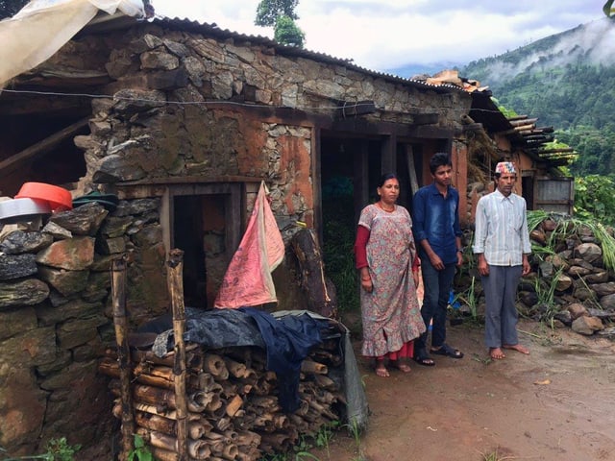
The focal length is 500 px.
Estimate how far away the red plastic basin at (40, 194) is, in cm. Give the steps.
Opposite edges: (20, 186), (72, 204)
Real size ≈ 34.3 cm
Size in the image = sqrt((72 - 20)^2 + (204 - 186)^2) = 55 px
Depth = focal length * real size / size in the image = 500 * 34.3 / 55 = 311.8 cm
